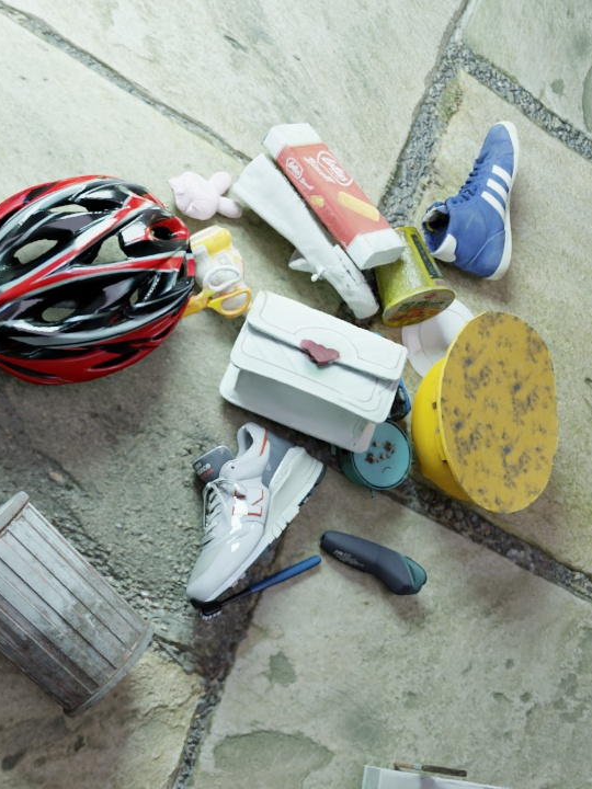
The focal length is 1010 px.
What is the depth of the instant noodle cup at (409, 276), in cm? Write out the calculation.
Edge pixels: (397, 228), (444, 310)
True size parallel to the image plane ≈ 12.5 cm
Size in pixels = sqrt((444 - 397)^2 + (310 - 228)^2) = 95 px
Distance = focal length * true size / size in pixels = 1010 * 12.5 / 95 = 132.9 cm
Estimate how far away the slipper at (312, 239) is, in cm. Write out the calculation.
Edge pixels: (244, 167), (365, 318)
True size parallel to the image plane ≈ 24.4 cm
Size in pixels = sqrt((365 - 244)^2 + (318 - 167)^2) = 193 px
Distance = focal length * true size / size in pixels = 1010 * 24.4 / 193 = 127.7 cm
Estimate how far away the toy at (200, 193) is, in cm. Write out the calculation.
Edge pixels: (175, 204), (239, 204)
True size parallel to the image plane ≈ 8.0 cm
Size in pixels = 239 - 175 = 64 px
Distance = focal length * true size / size in pixels = 1010 * 8.0 / 64 = 126.2 cm
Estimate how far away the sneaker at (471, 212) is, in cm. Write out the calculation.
Edge pixels: (500, 121), (489, 280)
True size parallel to the image plane ≈ 22.3 cm
Size in pixels = sqrt((500 - 489)^2 + (280 - 121)^2) = 159 px
Distance = focal length * true size / size in pixels = 1010 * 22.3 / 159 = 141.7 cm
